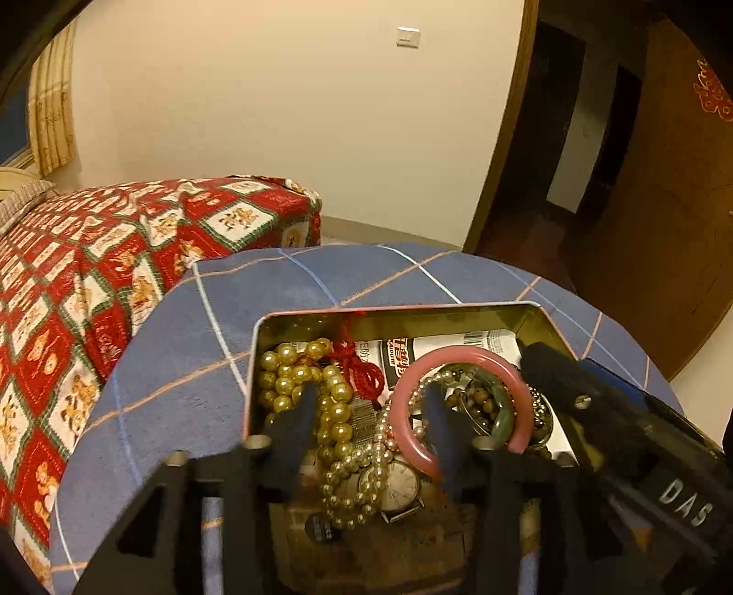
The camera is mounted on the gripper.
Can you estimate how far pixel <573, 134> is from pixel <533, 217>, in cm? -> Somewhere around 108.5 cm.
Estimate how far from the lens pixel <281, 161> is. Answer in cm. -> Close to 118.5 cm.
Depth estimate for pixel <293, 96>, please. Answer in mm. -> About 949 mm.
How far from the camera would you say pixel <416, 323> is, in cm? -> It's 18.4 cm away.
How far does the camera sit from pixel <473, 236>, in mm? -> The camera is 1302 mm from pixel <473, 236>.
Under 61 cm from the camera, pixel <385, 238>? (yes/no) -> no
